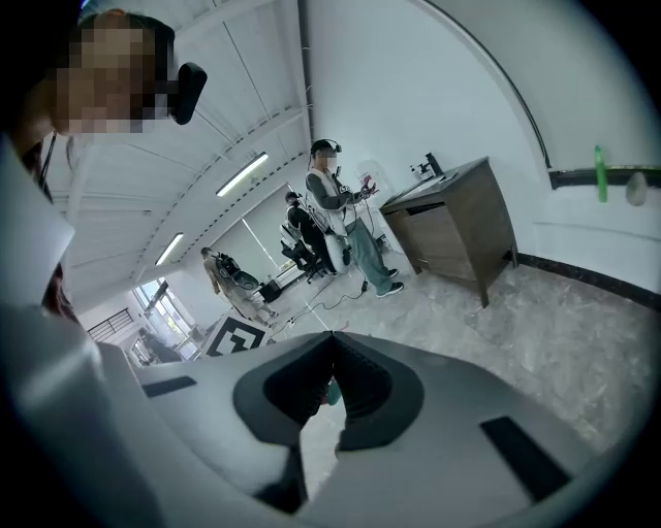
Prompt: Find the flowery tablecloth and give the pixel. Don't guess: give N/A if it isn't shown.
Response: N/A

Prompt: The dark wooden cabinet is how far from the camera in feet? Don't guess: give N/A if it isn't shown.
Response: ~2.1 feet

